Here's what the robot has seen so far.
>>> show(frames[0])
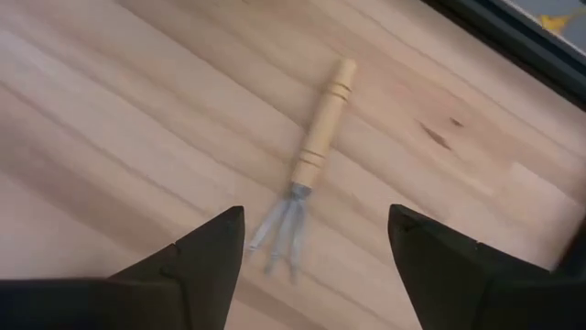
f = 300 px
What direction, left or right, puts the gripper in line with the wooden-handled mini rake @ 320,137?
right

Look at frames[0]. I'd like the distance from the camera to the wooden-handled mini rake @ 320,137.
22.0 cm

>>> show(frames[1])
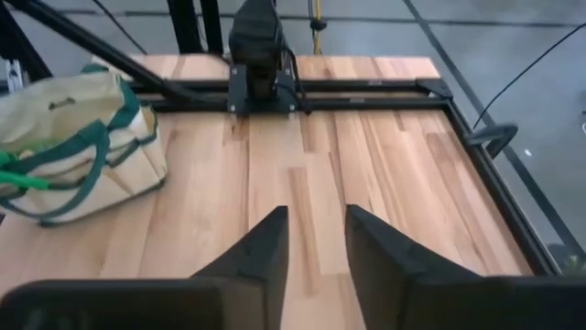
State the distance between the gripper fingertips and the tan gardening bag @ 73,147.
31.5 cm

